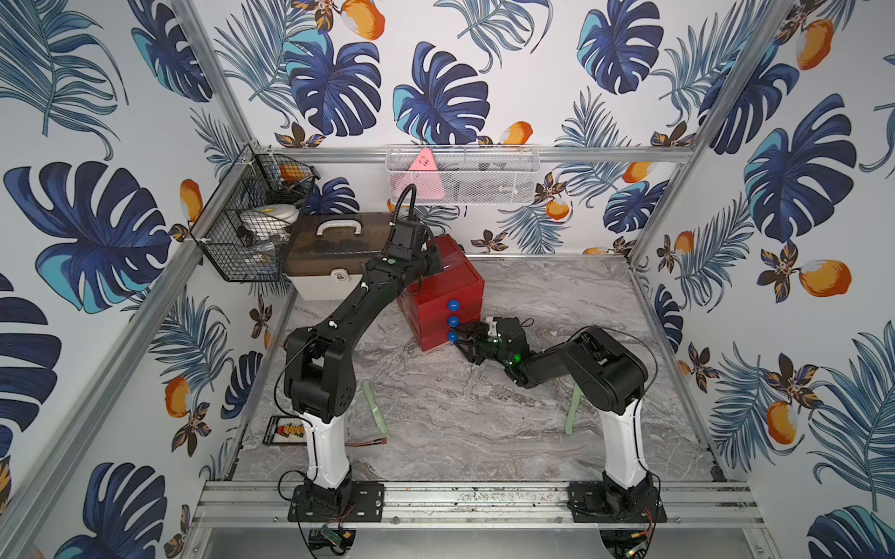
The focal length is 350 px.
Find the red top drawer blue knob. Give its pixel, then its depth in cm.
(457, 302), 87.1 cm
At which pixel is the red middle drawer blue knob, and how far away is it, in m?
(458, 316), 0.927 m
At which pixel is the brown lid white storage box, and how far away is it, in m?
(327, 257), 0.989 m
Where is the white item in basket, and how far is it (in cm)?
(273, 222), 81.7 cm
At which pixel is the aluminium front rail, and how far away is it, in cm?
(216, 505), 77.1 cm
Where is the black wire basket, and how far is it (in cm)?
(246, 233), 84.8 cm
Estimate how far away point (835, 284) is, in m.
0.604
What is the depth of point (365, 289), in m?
0.597
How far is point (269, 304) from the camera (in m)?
1.069
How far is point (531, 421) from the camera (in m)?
0.876
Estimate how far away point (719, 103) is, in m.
0.843
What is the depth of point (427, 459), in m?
0.822
